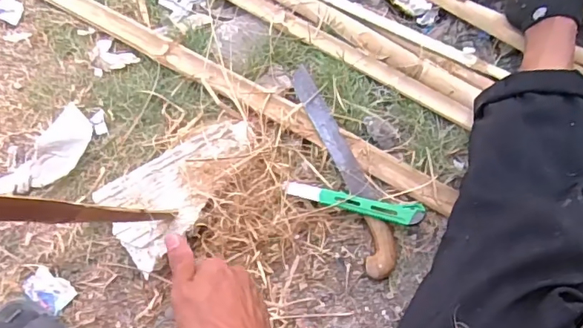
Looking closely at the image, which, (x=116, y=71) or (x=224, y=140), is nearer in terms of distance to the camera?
(x=224, y=140)

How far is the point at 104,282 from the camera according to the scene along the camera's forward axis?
0.675m

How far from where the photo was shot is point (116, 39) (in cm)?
79.8

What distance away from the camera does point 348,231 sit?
69.9 cm

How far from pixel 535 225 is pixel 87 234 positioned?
21.82 inches

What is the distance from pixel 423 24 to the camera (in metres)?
0.818

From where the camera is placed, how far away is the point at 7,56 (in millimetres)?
791

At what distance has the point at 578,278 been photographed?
0.461 m

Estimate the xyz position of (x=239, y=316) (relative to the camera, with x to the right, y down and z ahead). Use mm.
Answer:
(-42, 122, 402)

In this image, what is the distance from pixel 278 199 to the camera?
0.694 meters

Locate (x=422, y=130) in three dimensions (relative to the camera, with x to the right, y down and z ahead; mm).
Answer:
(193, -50, 739)

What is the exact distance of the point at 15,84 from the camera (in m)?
0.771

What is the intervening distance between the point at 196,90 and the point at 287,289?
32.6 centimetres

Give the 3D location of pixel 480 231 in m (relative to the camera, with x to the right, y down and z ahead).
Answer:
(0.198, 0.071, 0.527)

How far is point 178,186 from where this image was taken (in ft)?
2.168

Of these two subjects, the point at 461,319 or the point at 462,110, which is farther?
the point at 462,110

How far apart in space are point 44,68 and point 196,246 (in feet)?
1.259

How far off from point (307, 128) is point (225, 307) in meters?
0.379

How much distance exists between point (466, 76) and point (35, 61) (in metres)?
0.667

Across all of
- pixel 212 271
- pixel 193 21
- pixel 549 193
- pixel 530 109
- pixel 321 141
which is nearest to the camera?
pixel 212 271

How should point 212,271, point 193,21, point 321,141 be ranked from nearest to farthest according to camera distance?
point 212,271 → point 321,141 → point 193,21

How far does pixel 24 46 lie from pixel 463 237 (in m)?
0.712
